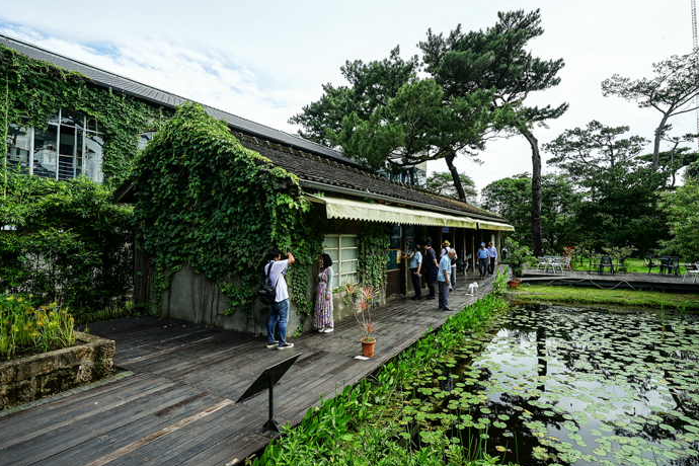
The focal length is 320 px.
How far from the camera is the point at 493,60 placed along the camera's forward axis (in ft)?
56.0

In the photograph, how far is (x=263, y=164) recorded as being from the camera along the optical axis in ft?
19.2

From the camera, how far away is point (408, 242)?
43.3 feet

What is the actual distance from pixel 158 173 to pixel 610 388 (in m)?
9.37

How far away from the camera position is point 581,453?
10.7ft

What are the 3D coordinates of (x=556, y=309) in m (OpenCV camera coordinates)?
(6.46, 2.35, 9.68)

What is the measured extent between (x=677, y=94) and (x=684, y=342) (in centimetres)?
2886

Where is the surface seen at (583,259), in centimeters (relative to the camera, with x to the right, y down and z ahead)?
(1505, 168, 1981)

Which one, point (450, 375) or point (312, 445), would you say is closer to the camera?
point (312, 445)

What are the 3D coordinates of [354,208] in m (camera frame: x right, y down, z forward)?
(0.11, -0.48, 6.02)

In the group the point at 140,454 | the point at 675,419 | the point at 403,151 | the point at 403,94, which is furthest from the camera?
the point at 403,151

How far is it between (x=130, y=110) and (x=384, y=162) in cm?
1070

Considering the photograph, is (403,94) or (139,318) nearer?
(139,318)

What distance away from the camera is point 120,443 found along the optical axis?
10.2ft

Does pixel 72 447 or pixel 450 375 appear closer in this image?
pixel 72 447

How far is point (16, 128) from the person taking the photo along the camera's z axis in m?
10.2

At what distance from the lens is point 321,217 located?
651cm

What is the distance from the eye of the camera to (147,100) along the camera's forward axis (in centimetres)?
1316

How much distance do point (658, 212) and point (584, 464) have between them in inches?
941

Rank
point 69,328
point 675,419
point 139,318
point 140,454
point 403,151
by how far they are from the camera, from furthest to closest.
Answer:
point 403,151, point 139,318, point 69,328, point 675,419, point 140,454

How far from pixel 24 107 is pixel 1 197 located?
289 cm

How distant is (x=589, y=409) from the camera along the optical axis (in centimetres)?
402

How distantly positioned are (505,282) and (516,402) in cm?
816
